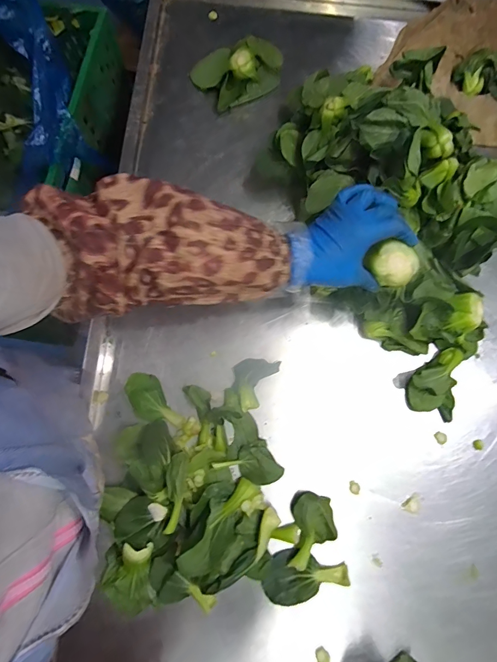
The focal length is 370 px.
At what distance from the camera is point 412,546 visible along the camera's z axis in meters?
0.470

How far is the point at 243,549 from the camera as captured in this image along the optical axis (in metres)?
0.431

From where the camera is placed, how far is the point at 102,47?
2.088ft

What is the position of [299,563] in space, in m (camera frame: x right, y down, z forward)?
(0.059, 0.274, 0.452)

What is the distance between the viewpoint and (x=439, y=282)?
0.464 meters

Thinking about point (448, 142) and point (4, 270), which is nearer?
point (4, 270)

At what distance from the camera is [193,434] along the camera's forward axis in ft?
1.556

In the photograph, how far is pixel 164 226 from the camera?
32.8cm

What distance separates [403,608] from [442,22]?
2.845 ft

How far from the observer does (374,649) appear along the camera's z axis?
447 mm

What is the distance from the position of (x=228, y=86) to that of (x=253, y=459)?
0.555 m

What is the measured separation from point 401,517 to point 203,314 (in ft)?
1.187

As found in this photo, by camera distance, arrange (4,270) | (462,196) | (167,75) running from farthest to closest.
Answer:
(167,75) → (462,196) → (4,270)

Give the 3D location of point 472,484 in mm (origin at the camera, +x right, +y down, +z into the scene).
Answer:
(286, 196, 490)

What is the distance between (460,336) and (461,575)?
292mm

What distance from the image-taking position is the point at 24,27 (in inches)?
24.46

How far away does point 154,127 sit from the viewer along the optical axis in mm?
559

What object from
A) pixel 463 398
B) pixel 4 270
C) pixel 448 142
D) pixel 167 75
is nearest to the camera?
pixel 4 270

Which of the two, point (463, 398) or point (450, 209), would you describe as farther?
point (463, 398)

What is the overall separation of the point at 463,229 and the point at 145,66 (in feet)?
1.734

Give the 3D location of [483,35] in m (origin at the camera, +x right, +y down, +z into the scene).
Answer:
(0.389, -0.494, 0.597)

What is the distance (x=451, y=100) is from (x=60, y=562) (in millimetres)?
756

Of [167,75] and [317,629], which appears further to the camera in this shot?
[167,75]
